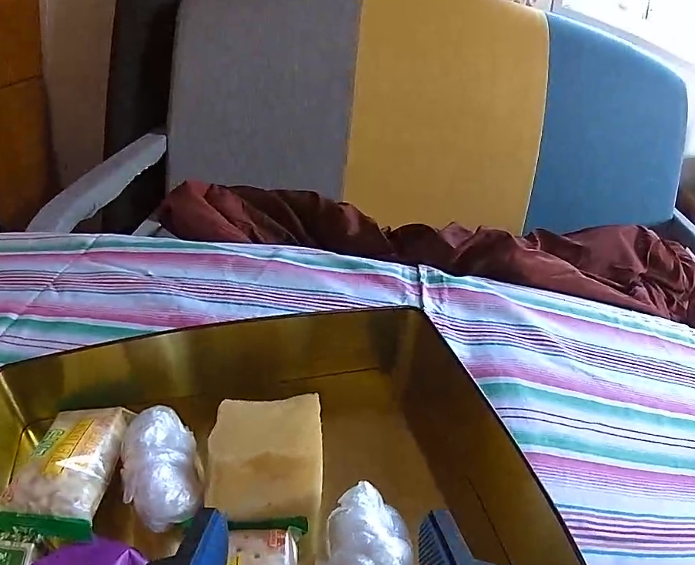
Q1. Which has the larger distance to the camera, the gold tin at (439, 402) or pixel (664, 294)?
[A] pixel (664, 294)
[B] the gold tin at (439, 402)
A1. [A] pixel (664, 294)

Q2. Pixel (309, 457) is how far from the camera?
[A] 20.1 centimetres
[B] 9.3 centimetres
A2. [A] 20.1 centimetres

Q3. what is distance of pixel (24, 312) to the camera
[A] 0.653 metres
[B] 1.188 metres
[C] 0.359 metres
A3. [C] 0.359 metres

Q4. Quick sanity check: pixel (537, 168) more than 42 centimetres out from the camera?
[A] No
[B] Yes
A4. [B] Yes

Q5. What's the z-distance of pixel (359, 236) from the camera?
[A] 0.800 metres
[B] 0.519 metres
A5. [B] 0.519 metres

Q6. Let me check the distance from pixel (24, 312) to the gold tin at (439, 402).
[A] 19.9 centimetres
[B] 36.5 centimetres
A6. [B] 36.5 centimetres

